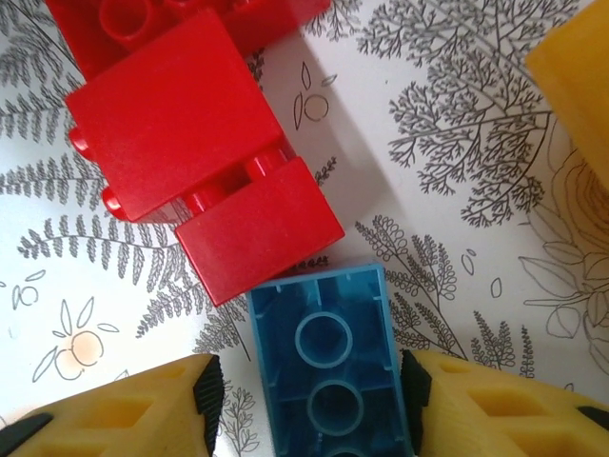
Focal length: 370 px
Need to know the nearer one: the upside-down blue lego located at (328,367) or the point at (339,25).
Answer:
the upside-down blue lego located at (328,367)
